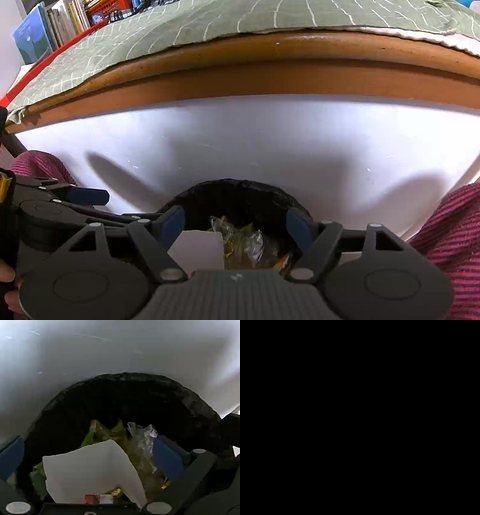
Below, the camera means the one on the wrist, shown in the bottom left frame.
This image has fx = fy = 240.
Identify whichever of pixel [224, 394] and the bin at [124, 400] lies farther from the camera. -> It's pixel [224, 394].
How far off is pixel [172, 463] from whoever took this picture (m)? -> That's 0.117 metres.
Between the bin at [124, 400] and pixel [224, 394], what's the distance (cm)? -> Somewhere around 25.8 centimetres.
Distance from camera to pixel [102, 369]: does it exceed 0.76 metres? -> No.
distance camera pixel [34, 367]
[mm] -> 286 millimetres from the camera.
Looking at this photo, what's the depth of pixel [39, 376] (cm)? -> Depth: 30.6 centimetres.
